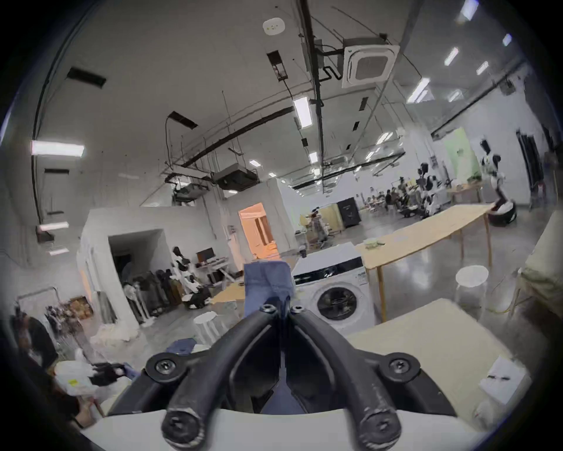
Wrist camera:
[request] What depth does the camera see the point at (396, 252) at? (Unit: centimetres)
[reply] approx. 117.8 cm
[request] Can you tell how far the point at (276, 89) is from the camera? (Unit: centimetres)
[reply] approx. 404.4 cm
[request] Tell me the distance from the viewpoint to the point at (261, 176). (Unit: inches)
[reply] approx. 349.4 in
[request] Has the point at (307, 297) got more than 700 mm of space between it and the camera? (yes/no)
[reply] yes
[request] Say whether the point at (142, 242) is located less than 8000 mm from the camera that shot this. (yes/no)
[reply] yes
